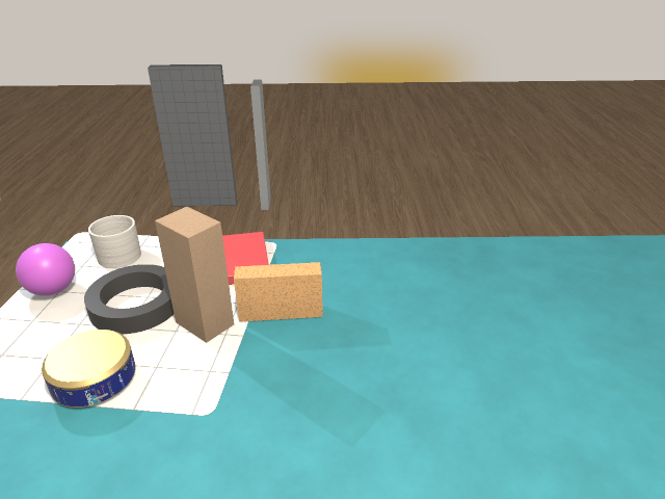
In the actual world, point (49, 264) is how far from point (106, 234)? 12.4cm
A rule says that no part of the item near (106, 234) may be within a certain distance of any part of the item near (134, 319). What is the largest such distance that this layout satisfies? 4.0cm
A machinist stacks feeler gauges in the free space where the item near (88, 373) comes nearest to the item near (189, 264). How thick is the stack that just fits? 6.8cm
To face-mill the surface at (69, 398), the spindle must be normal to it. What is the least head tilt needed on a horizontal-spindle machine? 0 deg
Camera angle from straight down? 58 deg
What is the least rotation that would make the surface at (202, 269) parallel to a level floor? 90 deg
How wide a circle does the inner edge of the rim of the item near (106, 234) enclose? 5.5cm
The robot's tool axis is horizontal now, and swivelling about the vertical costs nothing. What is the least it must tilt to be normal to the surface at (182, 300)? 0 deg
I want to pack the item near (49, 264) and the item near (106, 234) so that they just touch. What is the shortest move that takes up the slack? 3.7cm
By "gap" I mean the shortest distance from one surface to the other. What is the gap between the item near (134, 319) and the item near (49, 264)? 3.2cm
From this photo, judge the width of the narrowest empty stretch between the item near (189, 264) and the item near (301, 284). 0.7cm
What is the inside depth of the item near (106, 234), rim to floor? 4.7cm
